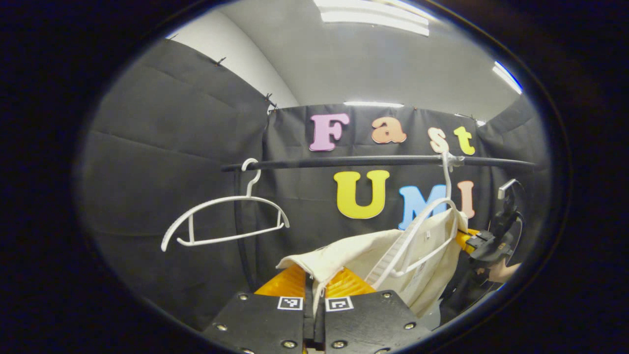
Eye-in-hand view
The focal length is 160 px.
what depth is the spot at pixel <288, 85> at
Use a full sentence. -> The z-distance from the camera to the spot at pixel <288, 85> is 2.4 meters.
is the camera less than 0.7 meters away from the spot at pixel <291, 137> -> No
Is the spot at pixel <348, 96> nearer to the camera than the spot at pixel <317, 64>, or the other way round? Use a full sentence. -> In the comparison between the spot at pixel <317, 64> and the spot at pixel <348, 96>, the closer to the camera is the spot at pixel <317, 64>.
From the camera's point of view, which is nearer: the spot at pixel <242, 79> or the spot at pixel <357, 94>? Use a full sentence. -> Between the spot at pixel <242, 79> and the spot at pixel <357, 94>, the lens is nearest to the spot at pixel <242, 79>.
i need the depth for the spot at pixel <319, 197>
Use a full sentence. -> The spot at pixel <319, 197> has a depth from the camera of 1.0 meters.
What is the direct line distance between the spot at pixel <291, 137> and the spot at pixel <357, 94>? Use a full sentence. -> A straight line from the spot at pixel <291, 137> to the spot at pixel <357, 94> would be 2.2 meters long.
